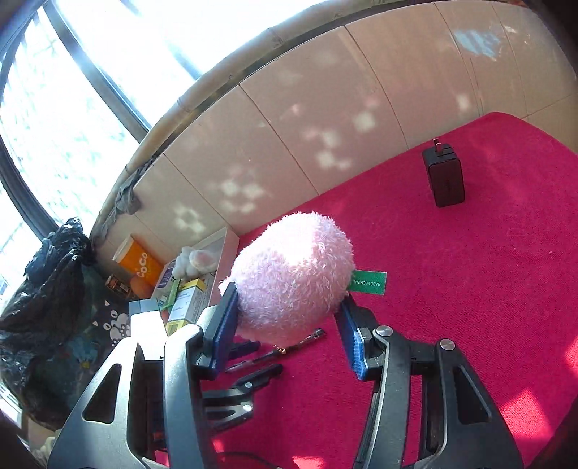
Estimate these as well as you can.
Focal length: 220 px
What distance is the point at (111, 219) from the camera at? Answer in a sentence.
The point at (111, 219) sits about 46.7 cm away.
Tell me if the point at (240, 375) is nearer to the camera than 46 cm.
yes
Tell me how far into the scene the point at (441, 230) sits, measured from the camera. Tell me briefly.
About 20.8 cm from the camera.
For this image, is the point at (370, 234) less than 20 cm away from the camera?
no
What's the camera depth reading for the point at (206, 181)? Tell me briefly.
Maybe 40.7 cm.
